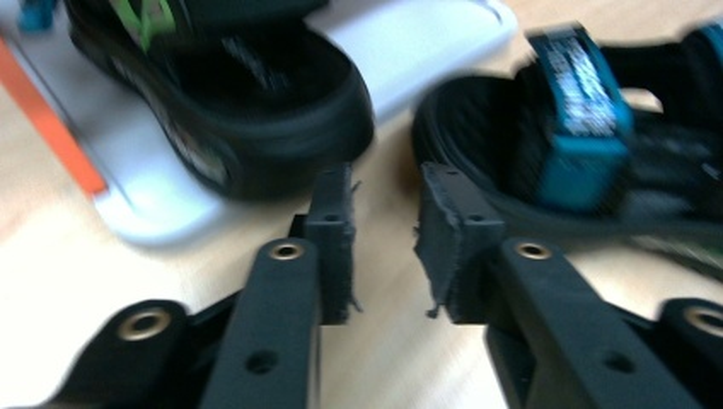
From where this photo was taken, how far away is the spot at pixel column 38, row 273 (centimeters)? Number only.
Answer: 12.4
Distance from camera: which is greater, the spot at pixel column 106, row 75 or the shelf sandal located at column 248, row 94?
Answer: spot at pixel column 106, row 75
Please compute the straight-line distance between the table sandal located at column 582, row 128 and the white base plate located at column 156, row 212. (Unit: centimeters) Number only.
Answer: 14.4
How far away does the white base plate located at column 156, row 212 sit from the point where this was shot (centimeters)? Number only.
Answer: 13.2
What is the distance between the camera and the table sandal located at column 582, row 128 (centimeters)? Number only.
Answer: 11.2
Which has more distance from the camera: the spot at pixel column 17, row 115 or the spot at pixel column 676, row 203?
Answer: spot at pixel column 17, row 115
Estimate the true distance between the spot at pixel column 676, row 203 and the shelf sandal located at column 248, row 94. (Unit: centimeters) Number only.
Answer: 16.0
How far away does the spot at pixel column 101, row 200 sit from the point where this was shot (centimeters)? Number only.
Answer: 13.0
